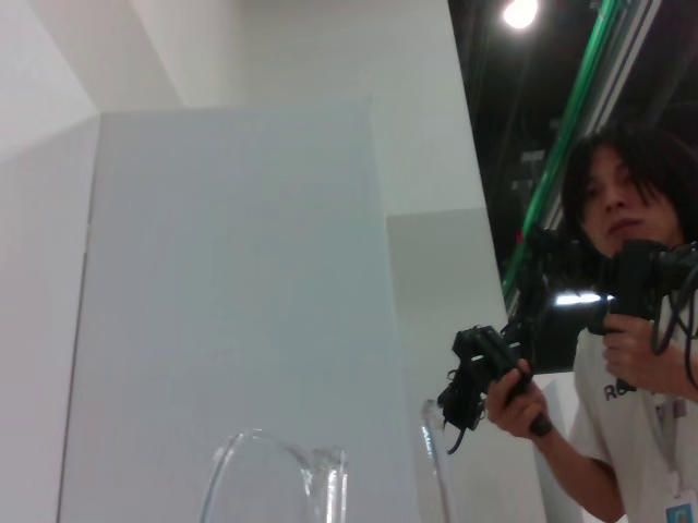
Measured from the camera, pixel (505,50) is 3.580 metres away.
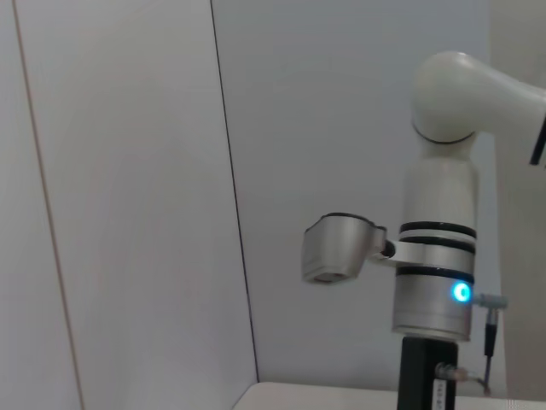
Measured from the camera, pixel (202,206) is 0.753 metres away.
